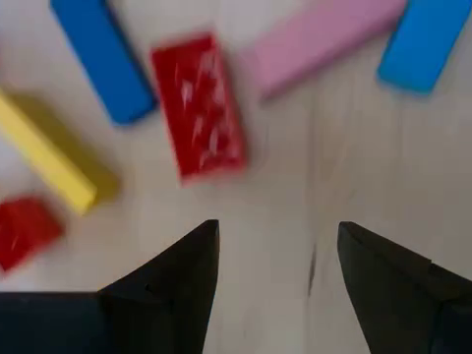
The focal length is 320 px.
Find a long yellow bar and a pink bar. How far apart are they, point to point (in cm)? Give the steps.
Long yellow bar: at (65, 162), depth ≈ 15.6 cm
Pink bar: at (335, 24), depth ≈ 14.0 cm
Gap across the image ≈ 14.2 cm
Depth gap = 15.6 − 14.0 = 1.6 cm
Distance = √(gap across the image² + depth gap²) = √(14.2² + 1.6²) = 14.3 cm
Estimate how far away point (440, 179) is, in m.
0.157
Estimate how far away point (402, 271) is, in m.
0.068
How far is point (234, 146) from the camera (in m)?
0.148
